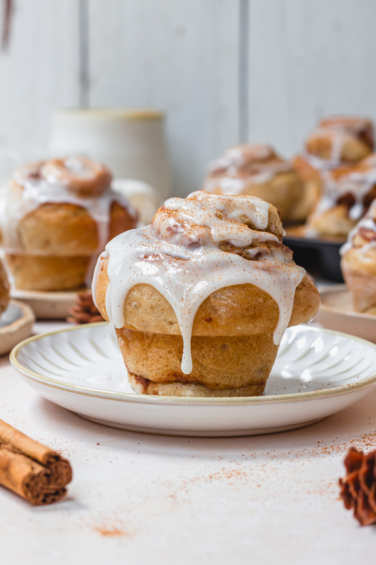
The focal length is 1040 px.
how about the out-of-focus muffin at x=259, y=179, is it farther than 200 centimetres from the camera
Return a boolean. Answer: false
Relative to the dried flower pod at x=84, y=309, how far back does the white ceramic jar at x=116, y=142 sit? Answer in centimetres. Digits only. Answer: 34.5
Is the cinnamon roll muffin at x=202, y=296 at less than 31 centimetres from the camera? Return a boolean. Answer: false
Depth of the point at x=250, y=16 minus depth of the point at x=87, y=426? Answer in centimetres. Digits only. Answer: 53.2
The cinnamon roll muffin at x=202, y=296 to the white ceramic jar at x=116, y=142, how far? Answer in centimetres. Digits only. Answer: 52.5
how far away is the point at x=294, y=380 from the camera in this shot
Answer in centimetres. Digits only. Answer: 46.8
what's the real distance the dried flower pod at x=84, y=309 to the out-of-focus muffin at x=259, y=179
Answer in centimetres. Digits only. Answer: 23.6
What's the as-the-crow-flies distance from the point at x=47, y=458 to the point at x=294, y=380? Answer in centimetres. Digits only. Answer: 13.1
